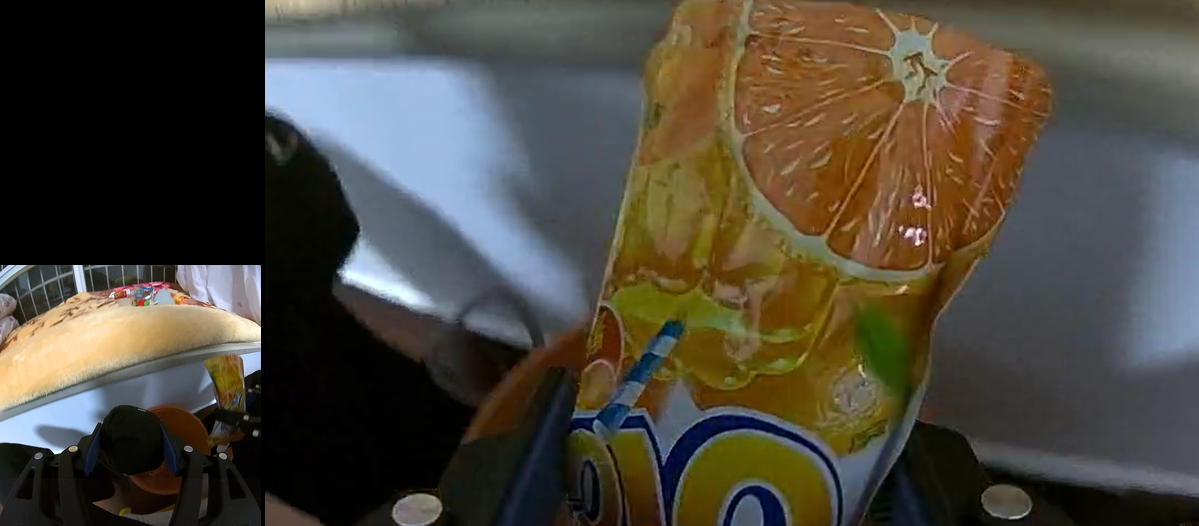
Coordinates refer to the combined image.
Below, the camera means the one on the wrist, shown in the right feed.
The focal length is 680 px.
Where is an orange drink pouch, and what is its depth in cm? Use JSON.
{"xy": [796, 320], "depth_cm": 8.4}
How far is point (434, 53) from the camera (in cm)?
24.3
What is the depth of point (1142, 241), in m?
0.211
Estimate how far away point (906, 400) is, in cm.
8.6
